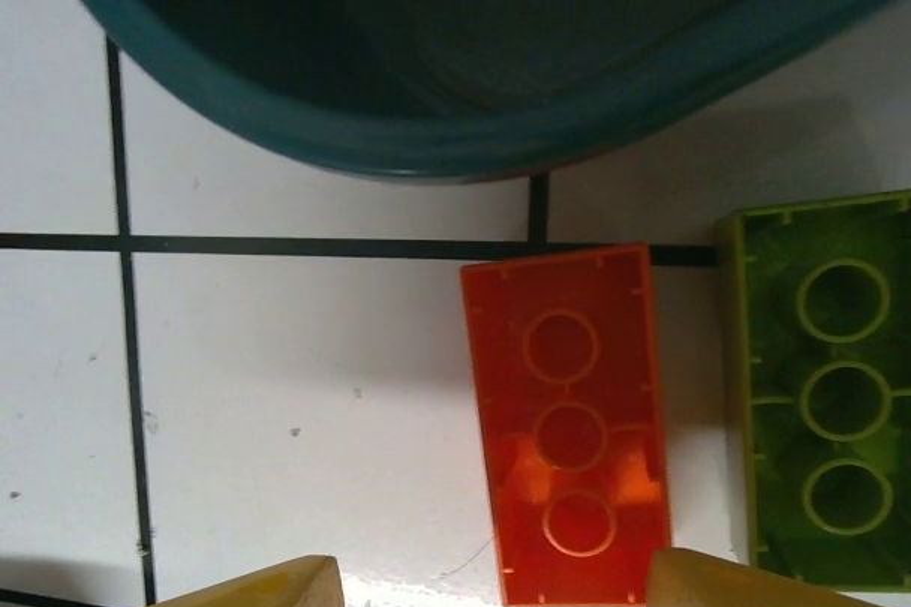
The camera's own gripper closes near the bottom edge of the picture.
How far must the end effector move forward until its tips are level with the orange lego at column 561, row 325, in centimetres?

2.7

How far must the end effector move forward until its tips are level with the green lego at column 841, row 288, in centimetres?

2.6

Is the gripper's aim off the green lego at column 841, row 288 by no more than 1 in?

No

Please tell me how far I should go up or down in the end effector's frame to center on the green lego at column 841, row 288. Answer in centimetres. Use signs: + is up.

4.0

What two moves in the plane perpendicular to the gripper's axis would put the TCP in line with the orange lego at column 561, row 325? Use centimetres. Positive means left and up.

-1.2, 3.3

